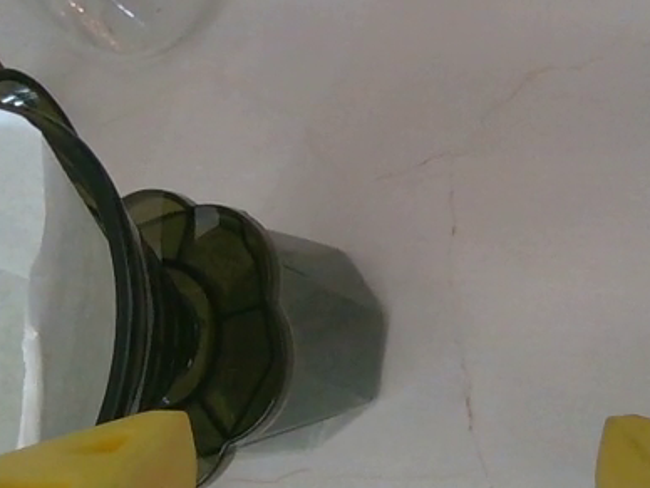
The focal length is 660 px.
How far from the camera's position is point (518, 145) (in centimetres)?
27.7

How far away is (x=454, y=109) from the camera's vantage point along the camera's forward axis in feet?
0.958

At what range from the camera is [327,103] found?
31.9 centimetres

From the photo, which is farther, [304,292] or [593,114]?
[593,114]

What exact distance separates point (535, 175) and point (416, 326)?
0.082 meters

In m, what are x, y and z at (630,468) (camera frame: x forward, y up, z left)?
(0.080, -0.028, -0.038)

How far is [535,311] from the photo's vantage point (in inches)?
10.39

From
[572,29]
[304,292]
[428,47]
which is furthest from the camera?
[428,47]

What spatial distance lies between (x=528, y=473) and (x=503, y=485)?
0.037 feet

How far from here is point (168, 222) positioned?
8.77 inches

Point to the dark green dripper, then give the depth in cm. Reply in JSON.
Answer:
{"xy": [242, 346], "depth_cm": 20.3}

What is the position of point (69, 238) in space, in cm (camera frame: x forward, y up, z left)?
(12.8, 0.1, 4.8)

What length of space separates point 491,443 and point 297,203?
139 millimetres

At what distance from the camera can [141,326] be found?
0.442 feet

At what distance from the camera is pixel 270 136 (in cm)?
33.0

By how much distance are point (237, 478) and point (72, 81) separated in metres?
0.242

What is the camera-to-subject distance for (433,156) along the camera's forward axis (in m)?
0.293

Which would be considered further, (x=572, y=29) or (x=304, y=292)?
(x=572, y=29)
